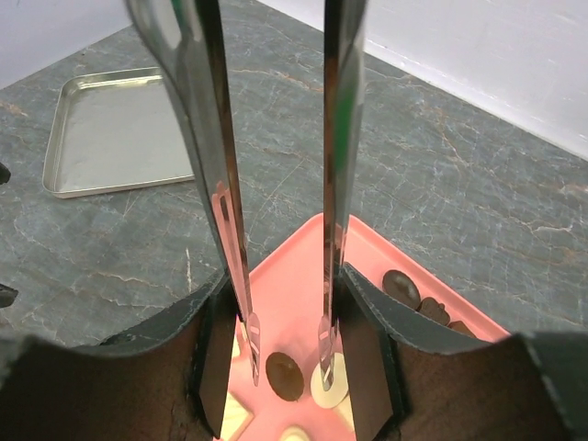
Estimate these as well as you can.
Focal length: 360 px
Query: distance from camera to the point at (554, 159), in cm? Leave out the unit.
Result: 40
Query: Depth reading at the point at (186, 249), in cm? Leave out the unit.
Result: 33
Query: From the camera, how far is the point at (47, 393), in cm? Leave out the unit.
Result: 4
Query: So how far away from us is the point at (425, 189) in this picture, in cm? Leave out the unit.
Result: 38
Query: What's the distance from my viewpoint to the point at (491, 376), in cm? Leave out the unit.
Result: 4
